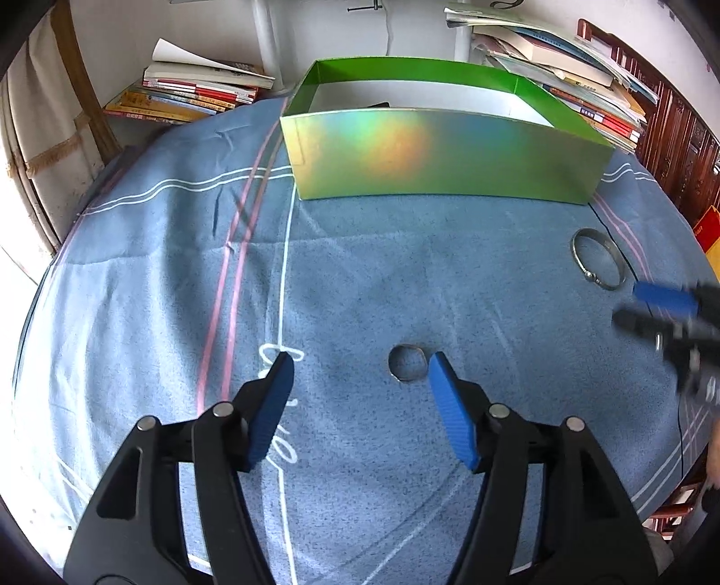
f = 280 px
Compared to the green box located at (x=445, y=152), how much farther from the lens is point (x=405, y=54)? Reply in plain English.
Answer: 9.2 inches behind.
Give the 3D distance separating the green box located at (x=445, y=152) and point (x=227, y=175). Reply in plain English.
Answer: It comes to 8.0 inches.
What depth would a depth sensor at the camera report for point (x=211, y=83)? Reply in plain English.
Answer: Point (x=211, y=83) sits about 11.7 inches away.
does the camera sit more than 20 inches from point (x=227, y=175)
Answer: No
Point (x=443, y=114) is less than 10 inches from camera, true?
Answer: Yes
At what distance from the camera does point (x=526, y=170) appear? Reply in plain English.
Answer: 6.8 inches from the camera.
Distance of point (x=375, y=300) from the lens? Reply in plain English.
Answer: The depth is 6.1 inches.
